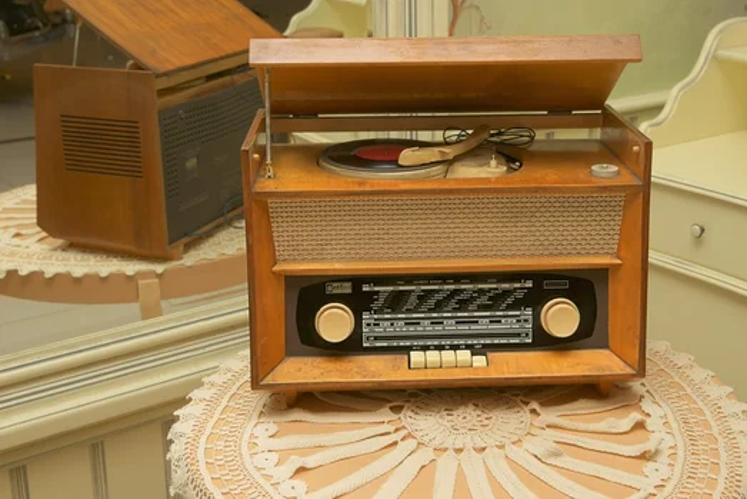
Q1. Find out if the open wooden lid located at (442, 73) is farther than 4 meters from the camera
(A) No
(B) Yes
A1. A

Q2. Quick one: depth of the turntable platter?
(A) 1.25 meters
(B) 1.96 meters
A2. B

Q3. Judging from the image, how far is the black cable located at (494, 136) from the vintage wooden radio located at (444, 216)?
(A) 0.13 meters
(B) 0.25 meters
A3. B

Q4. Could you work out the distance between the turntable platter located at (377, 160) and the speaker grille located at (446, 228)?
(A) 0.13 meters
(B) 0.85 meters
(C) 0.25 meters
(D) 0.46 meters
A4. A

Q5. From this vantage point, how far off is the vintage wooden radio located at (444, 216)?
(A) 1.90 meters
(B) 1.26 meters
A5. A

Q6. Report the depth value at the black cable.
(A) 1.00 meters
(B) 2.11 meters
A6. B

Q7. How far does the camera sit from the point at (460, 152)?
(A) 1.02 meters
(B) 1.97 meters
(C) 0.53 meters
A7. B

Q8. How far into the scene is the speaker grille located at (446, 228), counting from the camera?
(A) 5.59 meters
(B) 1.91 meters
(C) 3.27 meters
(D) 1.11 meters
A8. B

